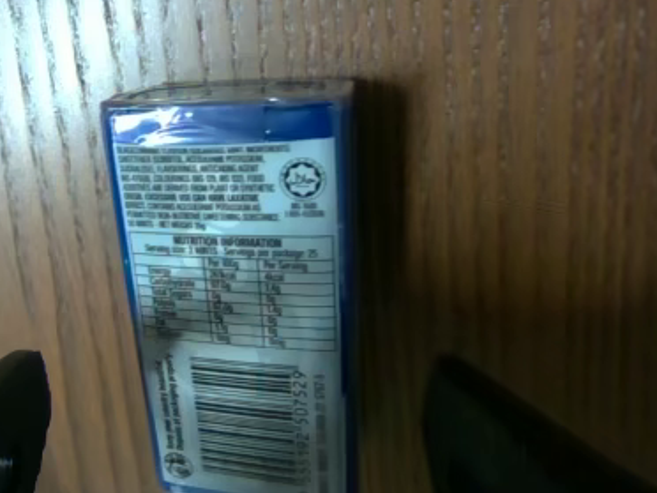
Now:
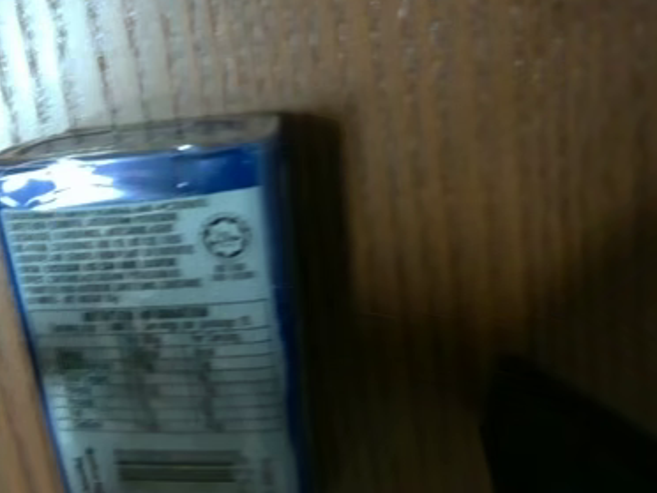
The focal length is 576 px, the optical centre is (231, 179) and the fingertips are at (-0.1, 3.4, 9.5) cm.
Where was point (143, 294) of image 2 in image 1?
[228, 224]
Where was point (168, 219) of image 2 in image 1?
[255, 161]
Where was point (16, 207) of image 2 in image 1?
[126, 142]
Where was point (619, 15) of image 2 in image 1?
out of view
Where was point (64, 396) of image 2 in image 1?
[151, 307]
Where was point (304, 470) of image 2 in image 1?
[350, 392]
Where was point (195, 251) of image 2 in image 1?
[275, 190]
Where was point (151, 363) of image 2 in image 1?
[228, 283]
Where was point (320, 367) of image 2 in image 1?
[372, 308]
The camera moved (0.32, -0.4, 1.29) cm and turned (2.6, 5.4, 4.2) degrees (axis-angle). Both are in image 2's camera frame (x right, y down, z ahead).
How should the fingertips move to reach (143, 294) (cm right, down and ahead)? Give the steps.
In image 1: (228, 224)
Lens distortion: small
Corrected for the turn = (228, 224) rotated by (-2.6, -5.4, -4.2) degrees = (178, 253)
Disparity in y = 253 - 294 = -41 px
Pixels from centre = 253 - 179 = 74 px
Depth = (focal length * move down - pixels from centre * move ahead) / disparity = (576 * (-0.4) - 74 * 1.29) / (-41) = (-230.4 - 95.46) / (-41) = -325.86 / (-41) = 7.9 cm
Right of the camera = (x - centre x) * depth / focal length = (143 - 231) * 7.9 / 576 = -1.2 cm
Down from the camera = (y - centre y) * depth / focal length = (294 - 179) * 7.9 / 576 = 1.6 cm
Offset = (right, down, depth) - fingertips = (-1.2, 1.6, 7.9) - (-0.1, 3.4, 9.5) = (-1.1, -1.8, -1.6) cm
If I closed now, would that point be between the fingertips? no
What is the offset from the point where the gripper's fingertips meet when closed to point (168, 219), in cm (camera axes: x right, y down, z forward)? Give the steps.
In image 1: (255, 161)
Lens distortion: small
Corrected for the turn = (255, 161) rotated by (-2.6, -5.4, -4.2) degrees = (200, 187)
Disparity in x = 200 - 168 = 32 px
Pixels from centre = 200 - 231 = -31 px
Depth = (focal length * move right - pixels from centre * move ahead) / disparity = (576 * 0.32 - (-31) * 1.29) / 32 = (184.32 - (-39.99)) / 32 = 224.31 / 32 = 7.0 cm
Right of the camera = (x - centre x) * depth / focal length = (168 - 231) * 7.0 / 576 = -0.8 cm
Down from the camera = (y - centre y) * depth / focal length = (219 - 179) * 7.0 / 576 = 0.5 cm
Offset = (right, down, depth) - fingertips = (-0.8, 0.5, 7.0) - (-0.1, 3.4, 9.5) = (-0.7, -2.9, -2.5) cm
If I closed now, would that point be between the fingertips? no
